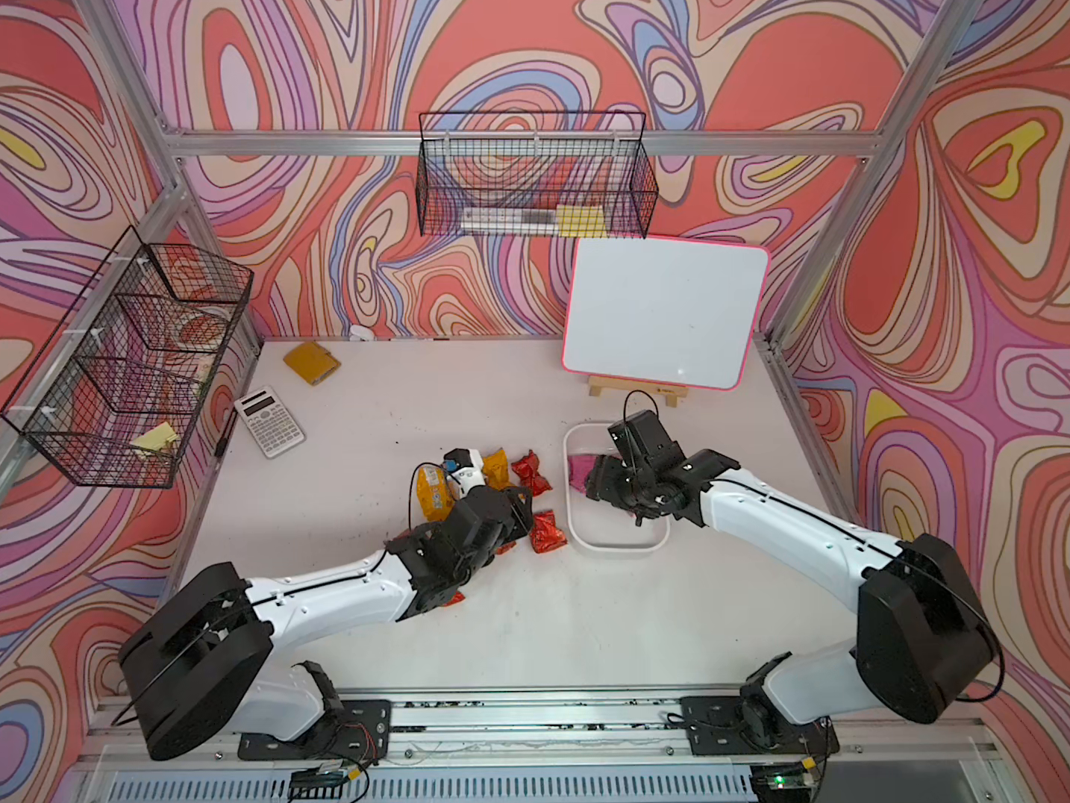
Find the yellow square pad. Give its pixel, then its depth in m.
(314, 363), 1.180 m
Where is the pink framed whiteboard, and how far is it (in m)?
(664, 312), 1.027 m
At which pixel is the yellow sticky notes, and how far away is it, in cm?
(576, 220), 83.6 cm
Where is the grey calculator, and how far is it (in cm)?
(267, 419), 106.8 cm
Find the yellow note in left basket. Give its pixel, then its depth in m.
(160, 437), 0.725 m
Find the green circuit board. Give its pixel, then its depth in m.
(323, 781), 0.711 m
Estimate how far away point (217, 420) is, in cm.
111.8
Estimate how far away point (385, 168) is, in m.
0.972
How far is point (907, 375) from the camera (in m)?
0.872
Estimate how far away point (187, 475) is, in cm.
100.1
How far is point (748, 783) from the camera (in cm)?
71.4
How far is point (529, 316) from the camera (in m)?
1.222
